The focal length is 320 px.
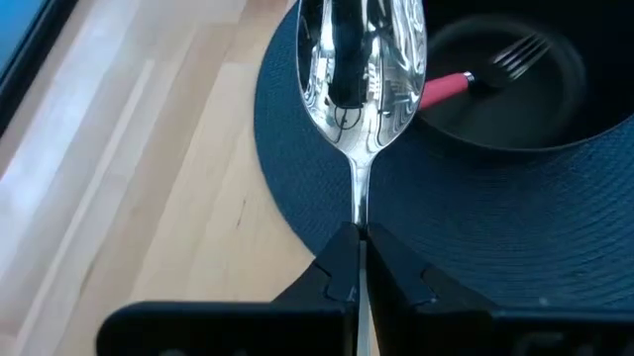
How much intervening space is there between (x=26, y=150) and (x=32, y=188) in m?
0.047

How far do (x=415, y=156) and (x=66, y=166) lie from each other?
0.333 meters

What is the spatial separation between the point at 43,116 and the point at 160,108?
0.473 feet

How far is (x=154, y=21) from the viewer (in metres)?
0.357

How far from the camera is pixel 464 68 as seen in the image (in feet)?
0.846

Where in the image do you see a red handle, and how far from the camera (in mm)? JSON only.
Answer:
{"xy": [445, 90], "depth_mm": 208}

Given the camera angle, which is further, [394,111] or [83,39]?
[83,39]

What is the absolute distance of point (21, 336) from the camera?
0.880ft

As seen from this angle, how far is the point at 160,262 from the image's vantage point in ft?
0.871

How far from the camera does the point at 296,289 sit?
0.062 m

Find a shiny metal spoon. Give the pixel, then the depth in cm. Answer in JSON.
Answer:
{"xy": [362, 68], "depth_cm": 10.1}

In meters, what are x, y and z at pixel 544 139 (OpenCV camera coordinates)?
(0.164, -0.030, 0.232)

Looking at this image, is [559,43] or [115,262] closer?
[559,43]

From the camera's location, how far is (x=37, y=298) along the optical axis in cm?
27.7

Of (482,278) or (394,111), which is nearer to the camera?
(394,111)

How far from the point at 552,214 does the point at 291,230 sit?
18.6 centimetres

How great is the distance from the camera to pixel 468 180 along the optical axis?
0.235m

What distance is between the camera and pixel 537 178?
0.227m

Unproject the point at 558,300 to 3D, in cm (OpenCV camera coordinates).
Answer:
(15.1, 7.6, 20.2)
